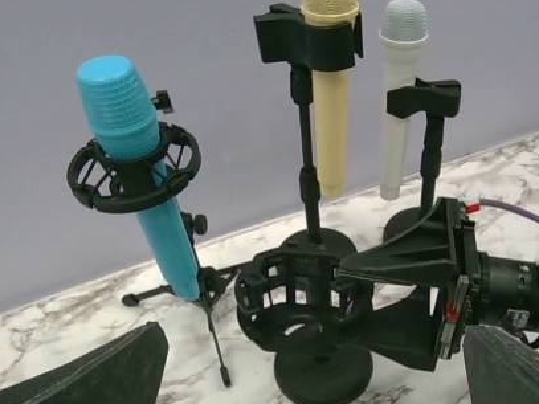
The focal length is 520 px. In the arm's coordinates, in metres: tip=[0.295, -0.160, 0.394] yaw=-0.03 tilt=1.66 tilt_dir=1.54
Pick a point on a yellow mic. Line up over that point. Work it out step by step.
Yellow mic: at (329, 4)
Where the gripper would land: below the picture
Gap right in the picture ≈ -0.003 m
Gap up in the picture ≈ 0.373 m
Picture right, in the arm's axes = (cos(yaw), sin(yaw)) = (cos(-0.03), sin(-0.03)) = (1.000, -0.030)
Picture up, in the arm's axes = (-sin(yaw), cos(yaw)) = (0.030, 1.000)
Move = gap right · picture right + gap up · picture up = -0.003 · (1.000, -0.030) + 0.373 · (0.030, 1.000) = (0.008, 0.373) m
Goal = tip + move = (0.295, -0.160) + (0.008, 0.373) = (0.303, 0.213) m
Length of the move = √(0.008² + 0.373²) = 0.373 m
Lined up to begin with (within 0.02 m)? 0.373 ≥ 0.02, so no
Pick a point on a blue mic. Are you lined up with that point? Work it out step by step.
Blue mic: at (119, 110)
Where the gripper would land: below the picture
Gap right in the picture ≈ -0.140 m
Gap up in the picture ≈ 0.225 m
Picture right, in the arm's axes = (cos(yaw), sin(yaw)) = (cos(-0.03), sin(-0.03)) = (1.000, -0.030)
Picture up, in the arm's axes = (-sin(yaw), cos(yaw)) = (0.030, 1.000)
Move = gap right · picture right + gap up · picture up = -0.140 · (1.000, -0.030) + 0.225 · (0.030, 1.000) = (-0.133, 0.229) m
Goal = tip + move = (0.295, -0.160) + (-0.133, 0.229) = (0.162, 0.069) m
Length of the move = √((-0.133)² + 0.229²) = 0.265 m
Lined up (within 0.02 m)? 0.265 ≥ 0.02, so no
